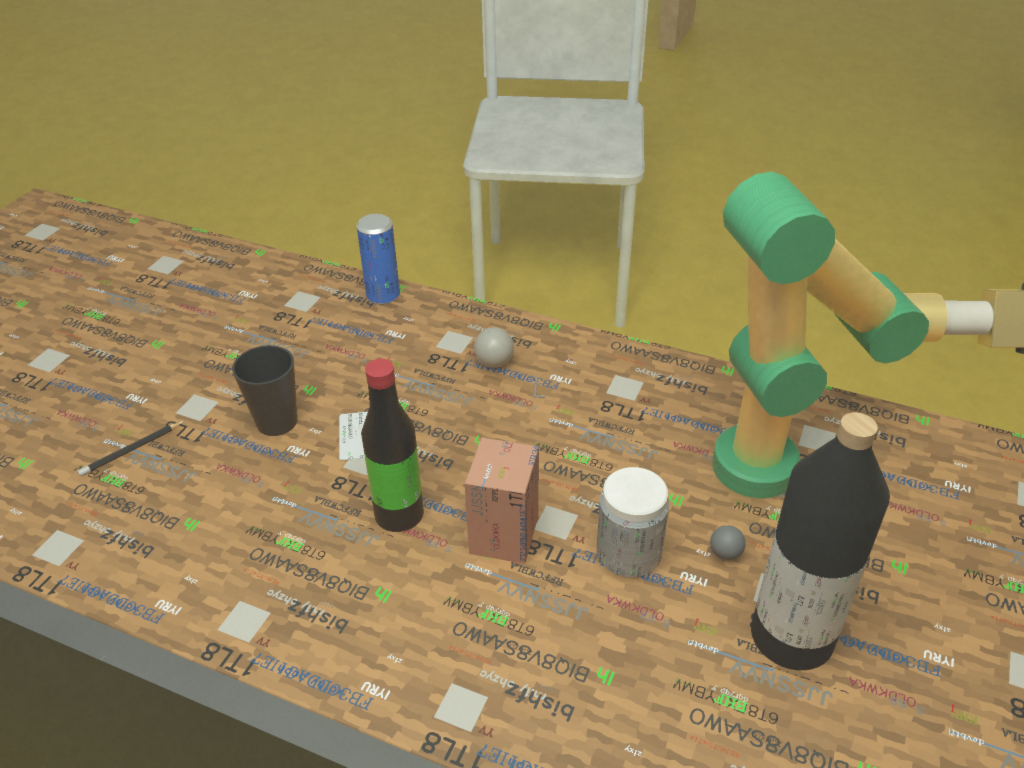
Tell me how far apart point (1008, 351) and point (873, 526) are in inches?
75.34

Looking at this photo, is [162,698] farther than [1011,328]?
No

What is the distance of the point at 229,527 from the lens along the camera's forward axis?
3.747 ft

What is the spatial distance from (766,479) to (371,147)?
2542 mm

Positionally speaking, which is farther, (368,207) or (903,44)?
(903,44)

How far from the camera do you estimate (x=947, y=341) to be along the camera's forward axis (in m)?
2.517

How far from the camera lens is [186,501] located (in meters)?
1.174

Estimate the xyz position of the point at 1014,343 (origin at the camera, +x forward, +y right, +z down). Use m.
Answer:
(1.181, 0.622, -0.050)

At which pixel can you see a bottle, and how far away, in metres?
(390, 453), 1.046 metres

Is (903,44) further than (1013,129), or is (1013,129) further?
(903,44)

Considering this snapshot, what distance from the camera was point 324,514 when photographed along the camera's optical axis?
3.792 feet

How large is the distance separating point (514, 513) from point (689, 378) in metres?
0.411

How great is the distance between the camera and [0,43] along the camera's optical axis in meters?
4.110

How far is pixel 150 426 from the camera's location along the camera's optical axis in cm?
127.5

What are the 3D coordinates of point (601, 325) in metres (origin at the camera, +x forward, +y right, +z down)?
(2.585, 0.242, -0.158)

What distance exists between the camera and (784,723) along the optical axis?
3.101ft

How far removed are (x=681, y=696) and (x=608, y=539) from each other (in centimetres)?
18.0

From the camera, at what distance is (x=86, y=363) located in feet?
4.512
